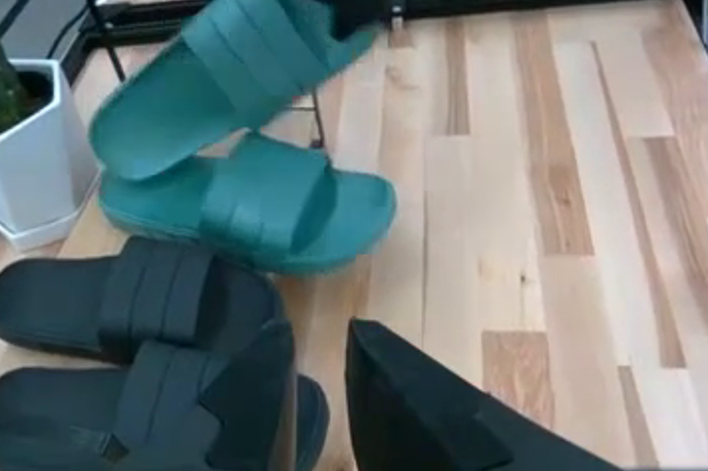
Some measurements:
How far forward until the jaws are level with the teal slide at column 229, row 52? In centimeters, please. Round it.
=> Along the tool axis, the teal slide at column 229, row 52 sits beyond the tool tip by 36 centimeters.
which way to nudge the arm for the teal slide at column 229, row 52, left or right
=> The lateral correction needed for the teal slide at column 229, row 52 is to the left.
